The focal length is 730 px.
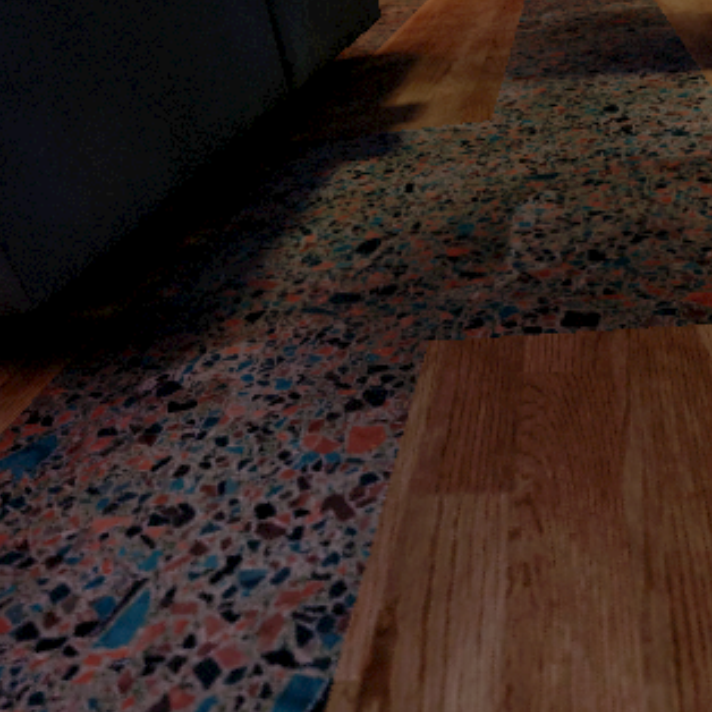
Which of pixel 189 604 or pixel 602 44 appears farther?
pixel 602 44

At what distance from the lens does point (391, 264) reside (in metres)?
1.14

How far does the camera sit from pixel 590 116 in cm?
162

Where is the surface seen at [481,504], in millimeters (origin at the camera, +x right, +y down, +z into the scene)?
(116, 135, 636)

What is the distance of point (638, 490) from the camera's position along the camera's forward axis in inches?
23.8

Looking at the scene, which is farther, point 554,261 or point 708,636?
point 554,261

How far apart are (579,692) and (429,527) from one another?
21 cm

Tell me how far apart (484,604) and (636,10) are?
268 centimetres

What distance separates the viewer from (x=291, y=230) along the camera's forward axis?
1353 millimetres

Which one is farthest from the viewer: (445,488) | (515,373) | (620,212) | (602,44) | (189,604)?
(602,44)

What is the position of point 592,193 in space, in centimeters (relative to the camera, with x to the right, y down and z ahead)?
(41, -27, 123)

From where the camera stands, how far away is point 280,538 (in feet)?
2.16

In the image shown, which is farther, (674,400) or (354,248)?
(354,248)

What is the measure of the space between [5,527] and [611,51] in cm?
204

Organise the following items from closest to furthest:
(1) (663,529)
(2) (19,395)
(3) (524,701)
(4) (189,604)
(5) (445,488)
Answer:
(3) (524,701), (1) (663,529), (4) (189,604), (5) (445,488), (2) (19,395)

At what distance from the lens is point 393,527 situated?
0.64 meters

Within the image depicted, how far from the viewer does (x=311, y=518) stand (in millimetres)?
673

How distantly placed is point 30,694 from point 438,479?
373 millimetres

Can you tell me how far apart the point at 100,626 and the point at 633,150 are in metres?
1.22

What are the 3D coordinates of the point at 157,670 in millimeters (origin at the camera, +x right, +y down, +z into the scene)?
(-150, 244, 561)

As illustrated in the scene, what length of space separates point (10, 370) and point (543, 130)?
1.13 metres

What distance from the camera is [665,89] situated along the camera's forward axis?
1694 millimetres

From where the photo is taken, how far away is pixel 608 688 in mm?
449
